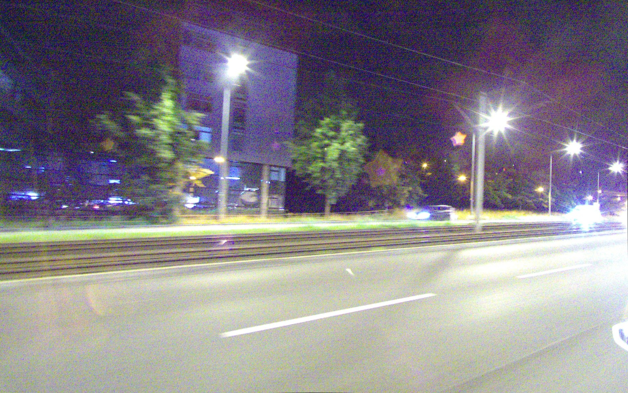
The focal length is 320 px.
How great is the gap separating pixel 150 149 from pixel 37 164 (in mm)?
29011

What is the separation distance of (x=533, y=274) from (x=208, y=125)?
36.0m

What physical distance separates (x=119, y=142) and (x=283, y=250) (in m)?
21.7

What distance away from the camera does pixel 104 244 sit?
9.37 metres

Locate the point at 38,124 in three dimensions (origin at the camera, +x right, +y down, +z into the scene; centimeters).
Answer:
(-3776, -962, 4374)

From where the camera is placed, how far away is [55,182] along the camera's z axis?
115 ft

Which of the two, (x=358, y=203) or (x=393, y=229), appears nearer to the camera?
(x=393, y=229)

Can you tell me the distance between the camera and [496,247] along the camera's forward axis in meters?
10.3

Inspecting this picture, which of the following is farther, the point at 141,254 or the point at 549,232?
the point at 549,232

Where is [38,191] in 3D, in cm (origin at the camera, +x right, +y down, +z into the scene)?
(-2920, -79, 3385)

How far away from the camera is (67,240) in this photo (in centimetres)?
1017

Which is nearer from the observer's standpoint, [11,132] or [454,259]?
[454,259]

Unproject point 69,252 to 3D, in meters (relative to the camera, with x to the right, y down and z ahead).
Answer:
(-6.50, 1.34, 8.48)

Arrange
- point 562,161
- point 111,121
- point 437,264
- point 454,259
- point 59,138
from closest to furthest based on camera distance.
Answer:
1. point 437,264
2. point 454,259
3. point 111,121
4. point 59,138
5. point 562,161

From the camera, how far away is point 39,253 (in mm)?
8201

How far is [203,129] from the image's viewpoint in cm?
3657

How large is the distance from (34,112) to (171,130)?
3133 centimetres

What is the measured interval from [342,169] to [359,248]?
24035 millimetres

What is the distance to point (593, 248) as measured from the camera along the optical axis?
1053 centimetres

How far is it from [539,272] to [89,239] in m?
12.6

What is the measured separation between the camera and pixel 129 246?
9614 mm

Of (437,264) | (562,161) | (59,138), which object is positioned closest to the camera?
(437,264)

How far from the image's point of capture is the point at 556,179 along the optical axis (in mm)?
72513
